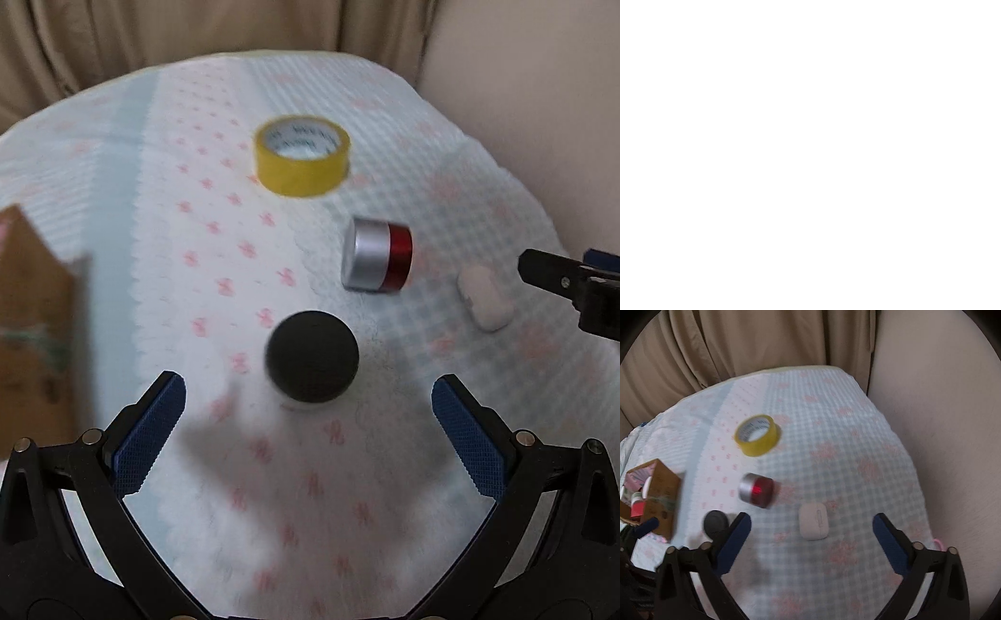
Q1. How far is the table at (834, 453) from me, looking through this camera?
A1. about 11.2 inches

Q2. How far away from the viewer does the white earbud case at (813, 521) sit?
A2. about 8.4 inches

Q3. From this vantage point, how far off is the spot at (847, 460)?
A3. about 10.8 inches

Q4. The spot at (698, 406) or the spot at (835, 583): which one is nearer the camera?
A4. the spot at (835, 583)

Q5. Work out how much farther the spot at (846, 501) lies from the camera than the spot at (845, 596) does.
A5. about 3.2 inches

Q6. Depth estimate for the spot at (796, 466), please.
A6. about 10.7 inches

Q7. what is distance of the spot at (817, 496) to the camera
A7. about 9.5 inches

